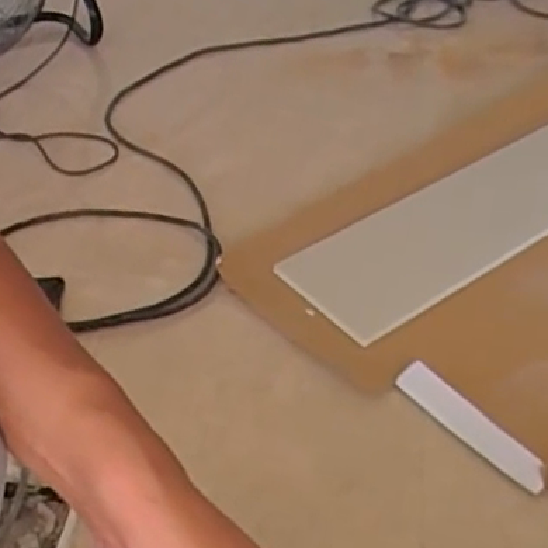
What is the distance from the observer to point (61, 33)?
59.51 inches

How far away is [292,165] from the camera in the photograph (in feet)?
4.270

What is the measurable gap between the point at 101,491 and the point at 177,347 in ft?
1.945

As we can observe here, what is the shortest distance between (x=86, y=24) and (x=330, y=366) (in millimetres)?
844

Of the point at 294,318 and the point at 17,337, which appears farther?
the point at 294,318

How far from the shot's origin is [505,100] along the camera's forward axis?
1383 millimetres

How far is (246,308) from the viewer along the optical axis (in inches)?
38.89

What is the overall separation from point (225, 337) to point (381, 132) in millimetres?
606

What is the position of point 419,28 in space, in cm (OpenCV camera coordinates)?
(29.7, -50.2, 159.7)

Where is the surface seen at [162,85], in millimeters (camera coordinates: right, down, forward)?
(-202, -342, 1404)

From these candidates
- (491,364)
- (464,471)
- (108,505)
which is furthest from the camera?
(491,364)

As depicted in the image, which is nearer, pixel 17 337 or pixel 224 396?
pixel 17 337

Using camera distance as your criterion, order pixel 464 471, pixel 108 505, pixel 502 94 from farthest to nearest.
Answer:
1. pixel 502 94
2. pixel 464 471
3. pixel 108 505

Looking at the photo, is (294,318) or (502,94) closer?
(294,318)

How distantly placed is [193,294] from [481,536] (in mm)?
427

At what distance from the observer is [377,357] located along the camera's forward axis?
94.1 centimetres

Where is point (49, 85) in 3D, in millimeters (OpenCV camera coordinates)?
(-430, -363, 1484)

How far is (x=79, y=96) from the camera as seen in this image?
1.441m

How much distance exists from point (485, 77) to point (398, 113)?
16.8 cm

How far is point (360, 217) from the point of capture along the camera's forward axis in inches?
45.47

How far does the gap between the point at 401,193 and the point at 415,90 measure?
14.62 inches

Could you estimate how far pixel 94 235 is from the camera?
111.2cm

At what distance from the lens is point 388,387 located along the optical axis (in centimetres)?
90.9
